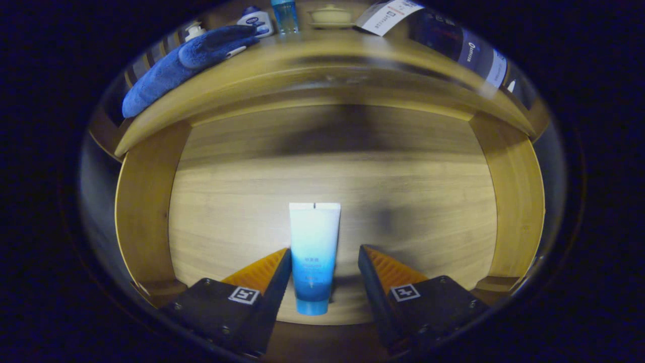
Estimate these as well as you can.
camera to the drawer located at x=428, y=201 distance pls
15.6cm
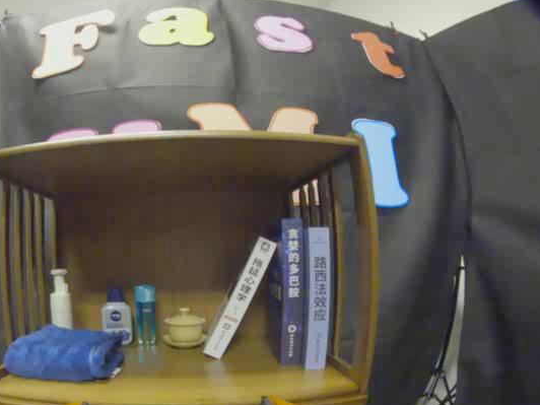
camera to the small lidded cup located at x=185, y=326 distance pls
55.9cm
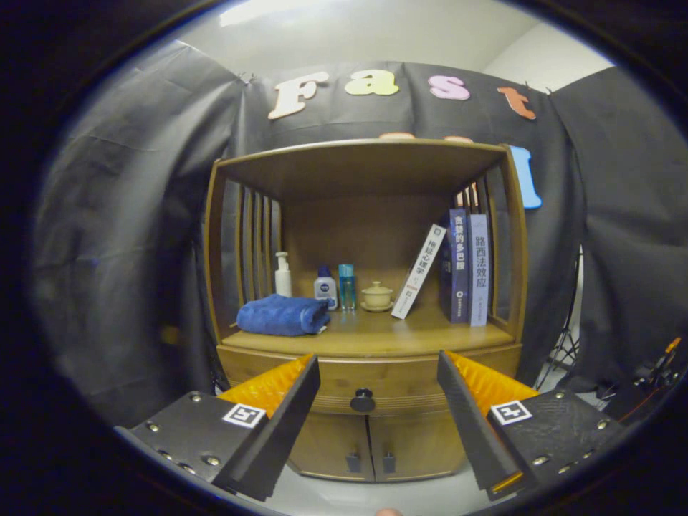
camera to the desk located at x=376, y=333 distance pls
42.8cm
